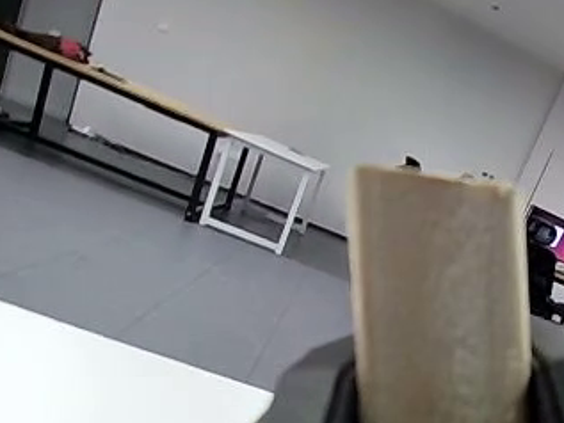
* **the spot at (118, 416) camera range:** 0.43 m
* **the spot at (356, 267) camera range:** 0.07 m
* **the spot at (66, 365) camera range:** 0.48 m
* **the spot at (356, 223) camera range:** 0.07 m
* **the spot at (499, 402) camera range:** 0.06 m
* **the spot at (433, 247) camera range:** 0.07 m
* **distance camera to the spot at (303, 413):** 0.07 m
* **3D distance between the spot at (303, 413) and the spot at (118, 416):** 0.41 m
